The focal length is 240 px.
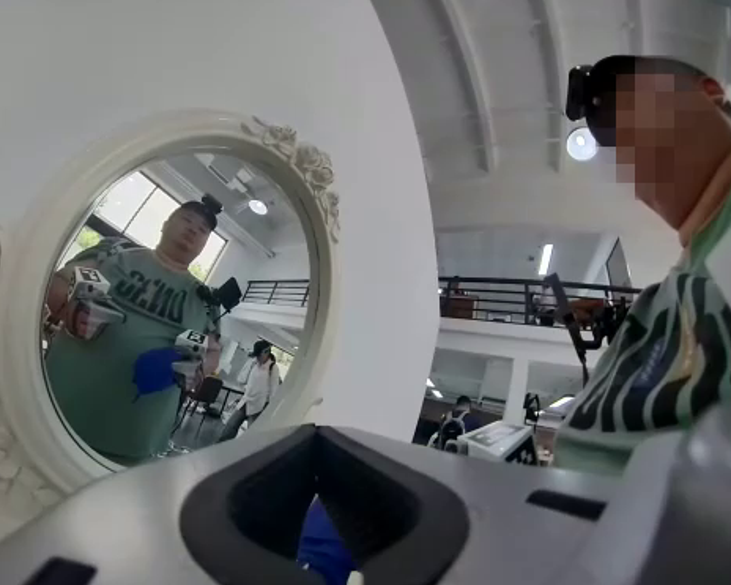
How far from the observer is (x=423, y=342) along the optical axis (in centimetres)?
146.4

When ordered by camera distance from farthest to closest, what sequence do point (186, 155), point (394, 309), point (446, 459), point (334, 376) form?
1. point (394, 309)
2. point (334, 376)
3. point (186, 155)
4. point (446, 459)

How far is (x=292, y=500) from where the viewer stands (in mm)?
74

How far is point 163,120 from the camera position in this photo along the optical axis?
19.5 centimetres

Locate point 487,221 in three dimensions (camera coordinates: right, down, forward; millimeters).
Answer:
(2609, -1498, 4897)

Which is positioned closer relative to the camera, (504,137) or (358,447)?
(358,447)

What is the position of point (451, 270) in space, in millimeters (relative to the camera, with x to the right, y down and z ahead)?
(2102, -545, 5850)

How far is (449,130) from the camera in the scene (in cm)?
423.8

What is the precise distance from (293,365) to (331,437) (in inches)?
17.19

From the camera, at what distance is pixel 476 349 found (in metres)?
4.021

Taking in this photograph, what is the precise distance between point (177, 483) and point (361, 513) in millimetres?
67

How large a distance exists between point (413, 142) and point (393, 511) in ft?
5.372

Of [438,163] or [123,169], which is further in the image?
[438,163]

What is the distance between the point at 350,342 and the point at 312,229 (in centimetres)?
31.6

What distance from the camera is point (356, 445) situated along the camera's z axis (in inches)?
3.25

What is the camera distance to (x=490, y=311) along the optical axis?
452.6 cm

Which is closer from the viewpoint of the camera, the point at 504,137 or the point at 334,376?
the point at 334,376

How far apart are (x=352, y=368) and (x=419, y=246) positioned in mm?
883

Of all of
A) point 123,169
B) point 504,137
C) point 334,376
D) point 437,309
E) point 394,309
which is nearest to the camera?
point 123,169

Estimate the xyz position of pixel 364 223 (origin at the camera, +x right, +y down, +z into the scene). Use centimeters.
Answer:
(0.1, -21.1, 71.8)

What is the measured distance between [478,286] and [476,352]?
151.2 centimetres

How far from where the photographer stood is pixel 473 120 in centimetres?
407.0

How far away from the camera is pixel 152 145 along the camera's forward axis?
0.622 feet
